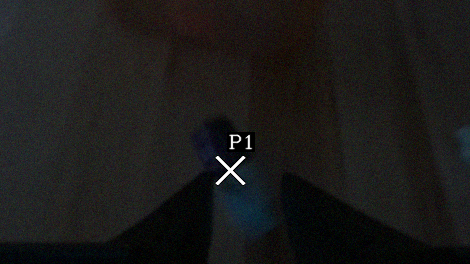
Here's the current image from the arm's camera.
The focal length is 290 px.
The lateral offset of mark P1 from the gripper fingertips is 1 centimeter left.
